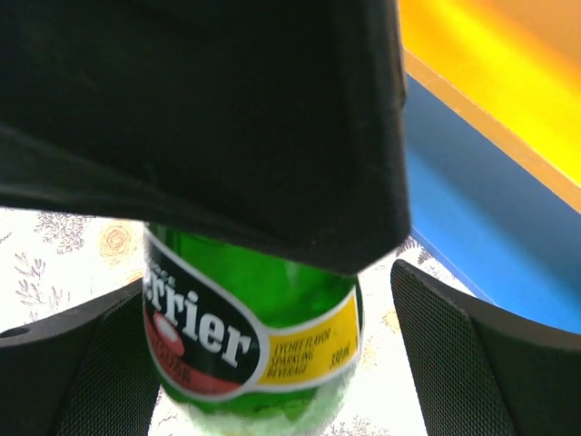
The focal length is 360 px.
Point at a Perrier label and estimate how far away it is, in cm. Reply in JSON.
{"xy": [252, 331], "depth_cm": 7.7}
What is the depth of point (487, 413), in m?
0.075
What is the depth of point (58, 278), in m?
0.270
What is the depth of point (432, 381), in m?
0.104
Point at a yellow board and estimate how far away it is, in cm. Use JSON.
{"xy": [499, 59], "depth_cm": 17.8}
